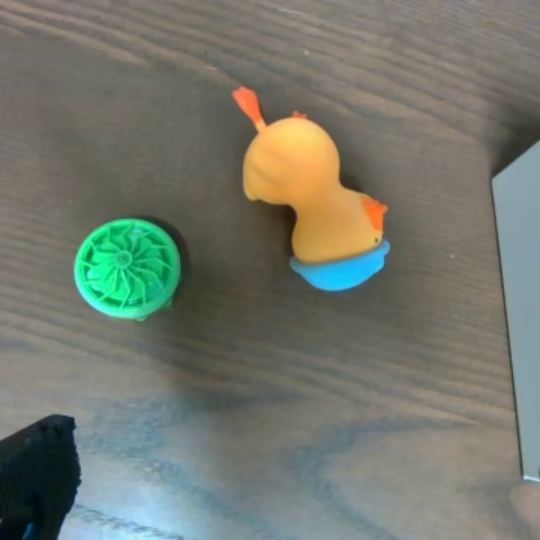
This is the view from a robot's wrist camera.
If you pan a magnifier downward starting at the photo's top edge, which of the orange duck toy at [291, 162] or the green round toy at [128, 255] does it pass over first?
the orange duck toy
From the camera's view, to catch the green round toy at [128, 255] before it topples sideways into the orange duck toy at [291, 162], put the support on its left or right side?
right
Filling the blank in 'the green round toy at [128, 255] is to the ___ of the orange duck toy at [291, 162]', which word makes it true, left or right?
left
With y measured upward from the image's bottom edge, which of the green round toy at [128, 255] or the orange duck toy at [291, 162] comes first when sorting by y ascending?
the green round toy
